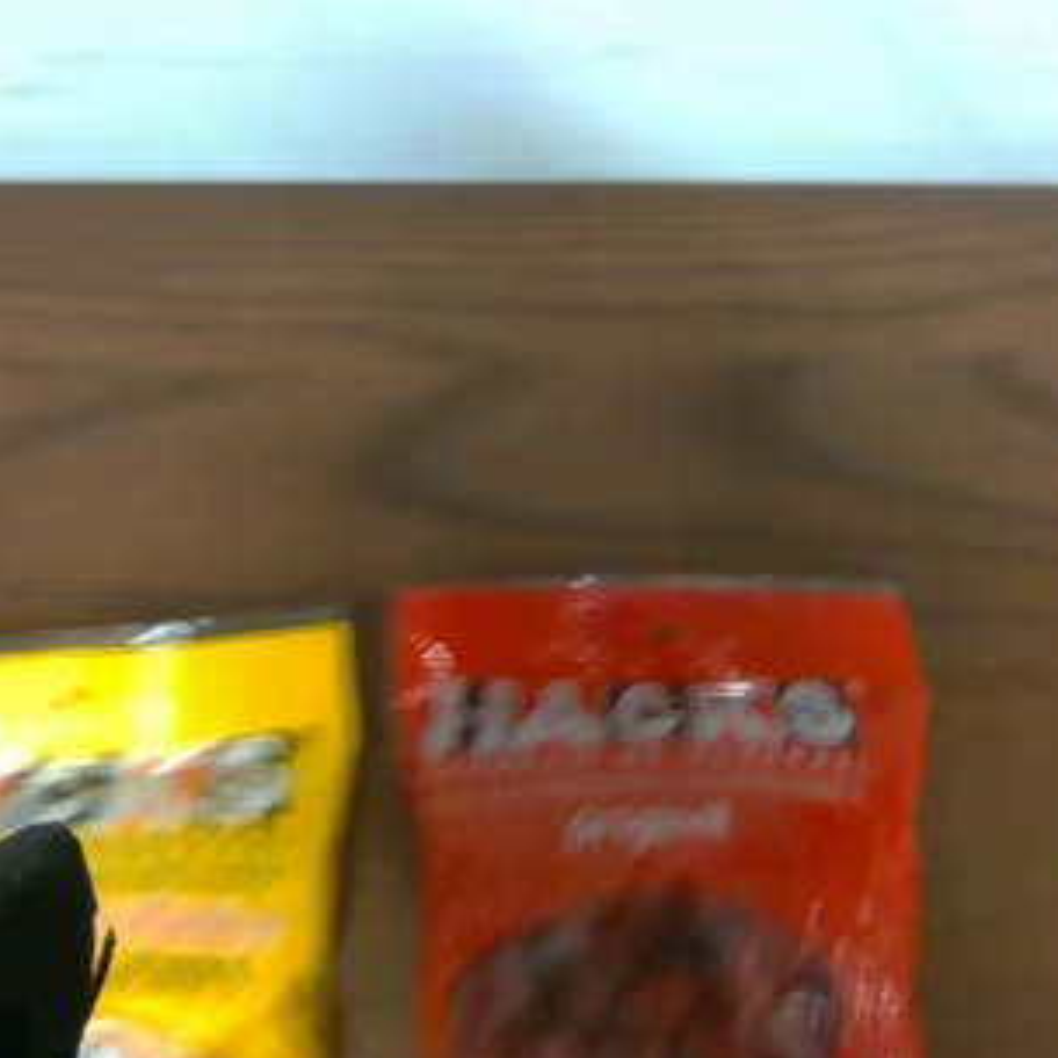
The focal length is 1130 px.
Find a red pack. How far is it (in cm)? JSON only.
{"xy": [656, 729], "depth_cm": 22.8}
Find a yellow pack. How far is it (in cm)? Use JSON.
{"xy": [161, 732], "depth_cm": 21.7}
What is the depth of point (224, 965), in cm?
19.6
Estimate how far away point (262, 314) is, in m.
0.294
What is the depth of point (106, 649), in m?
0.225
